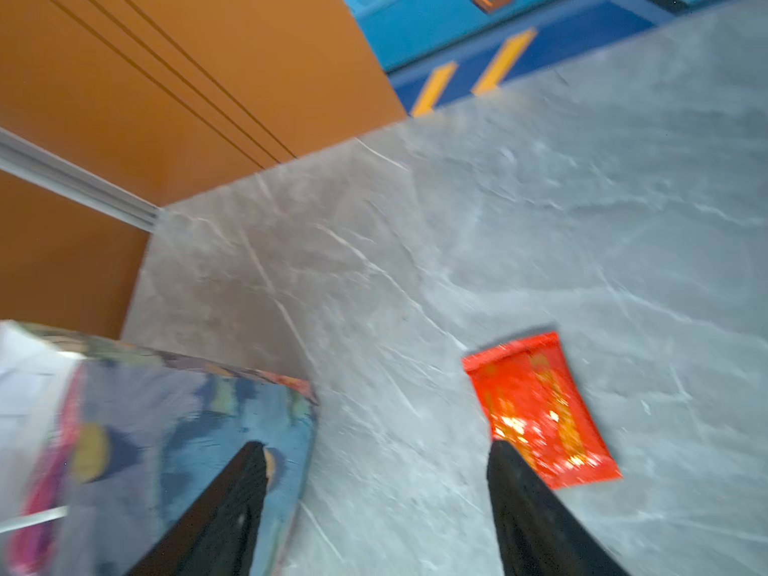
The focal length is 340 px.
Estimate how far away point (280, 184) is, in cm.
56.5
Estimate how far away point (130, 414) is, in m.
0.21
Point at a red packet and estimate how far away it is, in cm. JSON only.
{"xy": [532, 403], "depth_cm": 27.2}
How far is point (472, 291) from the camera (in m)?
0.35
